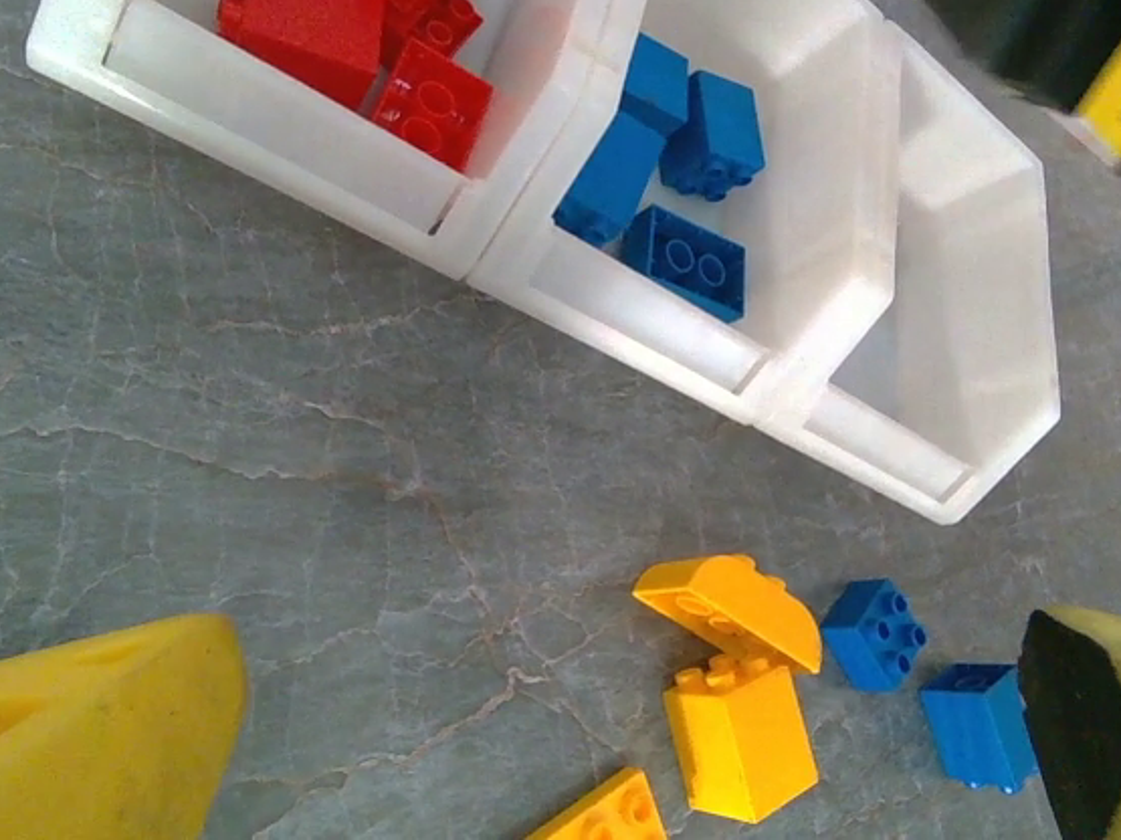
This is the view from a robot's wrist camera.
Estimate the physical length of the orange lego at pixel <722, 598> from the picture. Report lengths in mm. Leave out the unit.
63
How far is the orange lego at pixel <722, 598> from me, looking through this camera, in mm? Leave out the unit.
258
